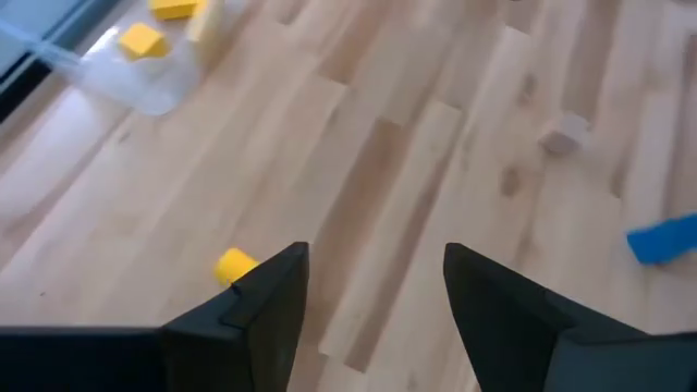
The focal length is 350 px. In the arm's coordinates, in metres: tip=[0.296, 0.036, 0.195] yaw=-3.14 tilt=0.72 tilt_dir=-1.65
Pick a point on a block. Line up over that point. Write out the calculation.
Block: at (234, 265)
Where the gripper would land: (346, 309)
Offset right in the picture ≈ -0.091 m
Offset up in the picture ≈ 0.031 m
Picture right, in the arm's axes = (cos(yaw), sin(yaw)) = (cos(-3.14), sin(-3.14)) = (-1.000, -0.002)
Picture up, in the arm's axes = (-sin(yaw), cos(yaw)) = (0.002, -1.000)
Move = offset right * picture right + offset up * picture up = -0.091 * (-1.000, -0.002) + 0.031 * (0.002, -1.000) = (0.091, -0.031) m
Goal = tip + move = (0.296, 0.036) + (0.091, -0.031) = (0.387, 0.005) m
Length of the move = sqrt(0.091^2 + (-0.031)^2) = 0.096 m
Already lined up (within 0.02 m)? 0.096 >= 0.02, so no
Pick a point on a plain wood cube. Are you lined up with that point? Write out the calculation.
Plain wood cube: at (565, 135)
Where the gripper would land: (346, 309)
Offset right in the picture ≈ 0.215 m
Offset up in the picture ≈ 0.163 m
Picture right, in the arm's axes = (cos(yaw), sin(yaw)) = (cos(-3.14), sin(-3.14)) = (-1.000, -0.002)
Picture up, in the arm's axes = (-sin(yaw), cos(yaw)) = (0.002, -1.000)
Move = offset right * picture right + offset up * picture up = 0.215 * (-1.000, -0.002) + 0.163 * (0.002, -1.000) = (-0.215, -0.163) m
Goal = tip + move = (0.296, 0.036) + (-0.215, -0.163) = (0.081, -0.127) m
Length of the move = sqrt((-0.215)^2 + (-0.163)^2) = 0.270 m
Lined up (within 0.02 m)? 0.270 >= 0.02, so no
